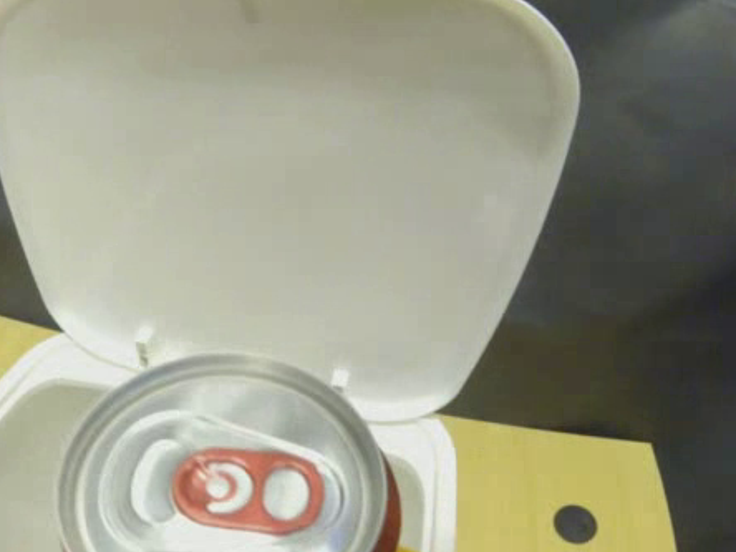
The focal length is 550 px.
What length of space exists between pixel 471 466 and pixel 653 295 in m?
0.278

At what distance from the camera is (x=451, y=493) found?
193 millimetres

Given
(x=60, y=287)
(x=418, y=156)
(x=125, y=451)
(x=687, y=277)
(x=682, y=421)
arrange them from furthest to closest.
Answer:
(x=682, y=421), (x=687, y=277), (x=60, y=287), (x=418, y=156), (x=125, y=451)

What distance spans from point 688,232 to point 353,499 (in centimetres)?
44.7

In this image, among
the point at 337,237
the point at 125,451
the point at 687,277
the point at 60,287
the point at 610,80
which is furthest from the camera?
the point at 687,277

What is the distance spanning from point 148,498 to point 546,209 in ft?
0.449

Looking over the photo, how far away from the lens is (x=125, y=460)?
0.299 feet

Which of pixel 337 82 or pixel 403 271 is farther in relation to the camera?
pixel 403 271

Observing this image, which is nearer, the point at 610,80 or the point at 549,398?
the point at 610,80

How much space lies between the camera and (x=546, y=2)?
14.11 inches

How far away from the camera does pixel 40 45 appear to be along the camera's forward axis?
0.425 ft

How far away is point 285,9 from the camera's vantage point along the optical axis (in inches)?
4.93

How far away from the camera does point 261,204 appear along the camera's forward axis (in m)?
0.167

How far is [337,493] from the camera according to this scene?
0.311 ft

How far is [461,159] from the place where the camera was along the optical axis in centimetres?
14.9

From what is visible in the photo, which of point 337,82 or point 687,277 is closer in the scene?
point 337,82

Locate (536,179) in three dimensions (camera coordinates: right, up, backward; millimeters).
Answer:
(50, 32, -148)

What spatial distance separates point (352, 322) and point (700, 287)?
1.355 ft

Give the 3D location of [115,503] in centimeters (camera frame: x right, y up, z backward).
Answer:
(-4.7, -5.0, -8.5)

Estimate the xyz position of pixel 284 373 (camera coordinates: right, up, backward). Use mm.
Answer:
(-17, -23, -107)

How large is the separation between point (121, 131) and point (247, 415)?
112 mm

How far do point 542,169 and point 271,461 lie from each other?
0.114m

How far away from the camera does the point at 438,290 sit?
7.04 inches
